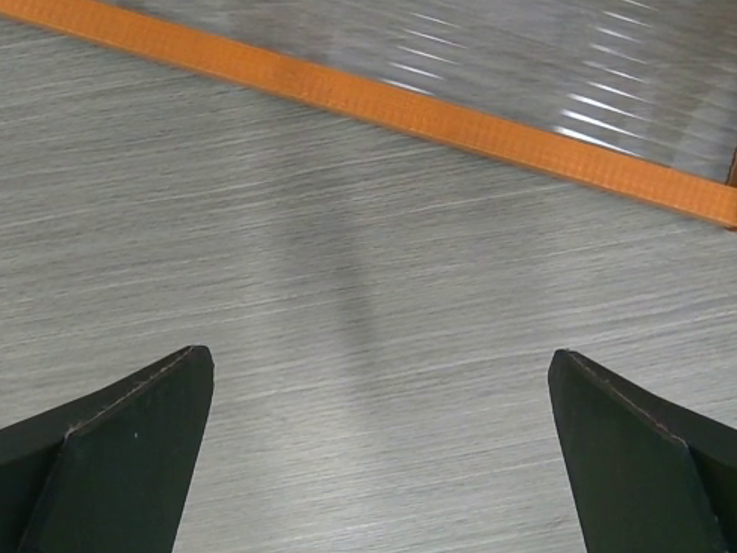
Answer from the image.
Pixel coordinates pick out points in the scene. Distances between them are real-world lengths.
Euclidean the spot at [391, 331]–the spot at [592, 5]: 21.7 centimeters
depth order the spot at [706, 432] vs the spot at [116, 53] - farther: The spot at [116, 53]
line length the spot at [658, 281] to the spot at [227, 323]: 24.6 centimeters
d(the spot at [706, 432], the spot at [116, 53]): 34.3 centimeters
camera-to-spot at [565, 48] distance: 33.0 centimeters
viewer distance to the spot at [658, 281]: 33.1 centimeters
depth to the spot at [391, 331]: 33.1 centimeters
